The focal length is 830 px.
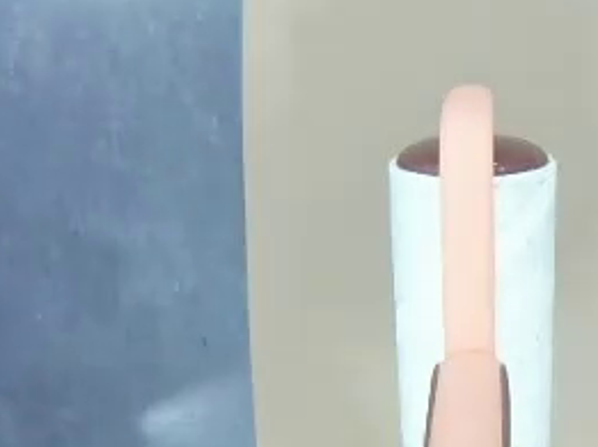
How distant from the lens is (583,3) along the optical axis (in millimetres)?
381

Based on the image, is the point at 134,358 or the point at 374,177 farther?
the point at 134,358

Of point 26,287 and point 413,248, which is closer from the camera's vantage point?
point 413,248

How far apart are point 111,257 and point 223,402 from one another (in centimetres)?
29.2

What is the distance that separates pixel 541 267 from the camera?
0.652 feet

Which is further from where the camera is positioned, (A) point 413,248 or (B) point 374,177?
(B) point 374,177

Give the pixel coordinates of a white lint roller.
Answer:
(512, 299)

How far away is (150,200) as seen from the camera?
1309mm

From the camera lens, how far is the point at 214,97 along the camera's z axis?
1.283 metres

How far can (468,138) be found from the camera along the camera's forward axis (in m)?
0.175

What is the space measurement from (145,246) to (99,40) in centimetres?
34.4

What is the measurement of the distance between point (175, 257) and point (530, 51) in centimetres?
97.3

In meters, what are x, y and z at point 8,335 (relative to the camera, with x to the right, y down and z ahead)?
(-0.506, 0.183, 1.372)

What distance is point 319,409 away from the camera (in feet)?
1.360

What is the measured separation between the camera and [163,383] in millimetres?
1310

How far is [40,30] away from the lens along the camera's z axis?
1350 mm

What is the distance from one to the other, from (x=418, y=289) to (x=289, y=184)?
0.219 meters

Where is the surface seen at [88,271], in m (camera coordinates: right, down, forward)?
(-0.346, 0.074, 1.335)
